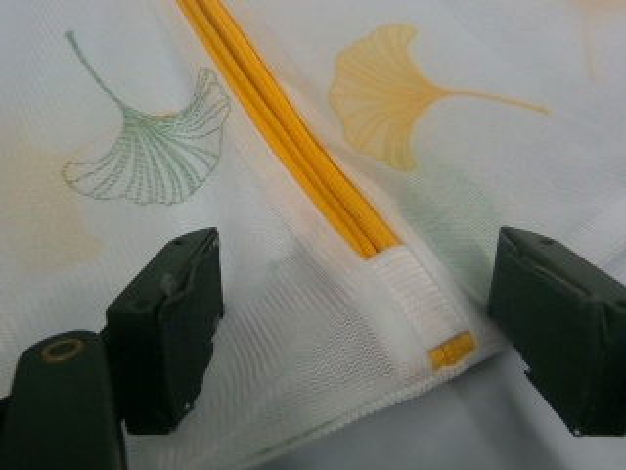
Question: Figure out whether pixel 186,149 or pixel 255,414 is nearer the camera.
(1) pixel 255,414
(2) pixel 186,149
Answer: (1)

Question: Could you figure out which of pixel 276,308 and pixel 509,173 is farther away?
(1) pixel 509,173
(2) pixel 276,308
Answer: (1)

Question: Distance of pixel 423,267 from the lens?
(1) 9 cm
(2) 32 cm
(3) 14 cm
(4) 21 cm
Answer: (1)

